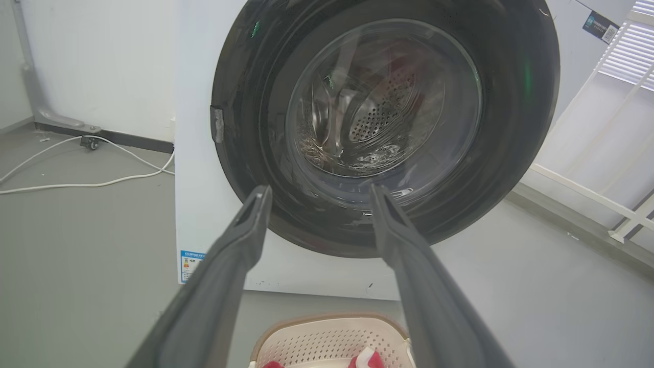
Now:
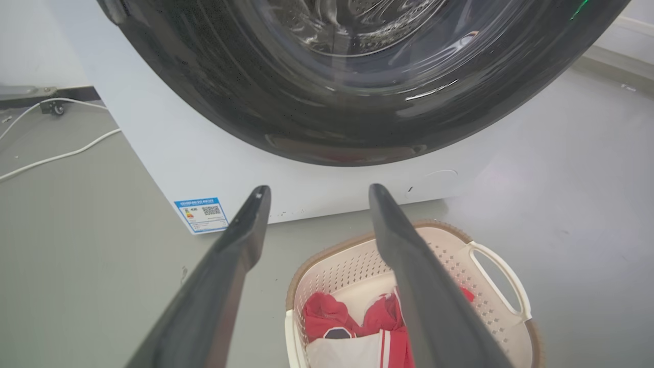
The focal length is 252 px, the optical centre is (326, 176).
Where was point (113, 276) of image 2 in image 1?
[93, 304]
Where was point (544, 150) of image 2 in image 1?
[493, 276]
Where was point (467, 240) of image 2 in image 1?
[405, 336]
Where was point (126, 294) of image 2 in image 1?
[101, 324]
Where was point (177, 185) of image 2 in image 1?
[189, 237]
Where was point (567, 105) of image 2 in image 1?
[518, 241]
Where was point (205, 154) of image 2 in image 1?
[222, 220]
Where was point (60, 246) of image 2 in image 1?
[54, 263]
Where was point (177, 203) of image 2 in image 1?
[182, 252]
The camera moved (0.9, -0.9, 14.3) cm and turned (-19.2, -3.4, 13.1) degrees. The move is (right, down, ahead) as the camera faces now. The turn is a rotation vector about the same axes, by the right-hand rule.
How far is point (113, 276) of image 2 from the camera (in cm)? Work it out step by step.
In image 1: (93, 304)
Lens distortion: too large to triangulate
Depth ~ 48.2 cm
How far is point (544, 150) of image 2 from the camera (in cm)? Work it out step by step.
In image 1: (493, 276)
Lens distortion: too large to triangulate
Depth ~ 81.2 cm
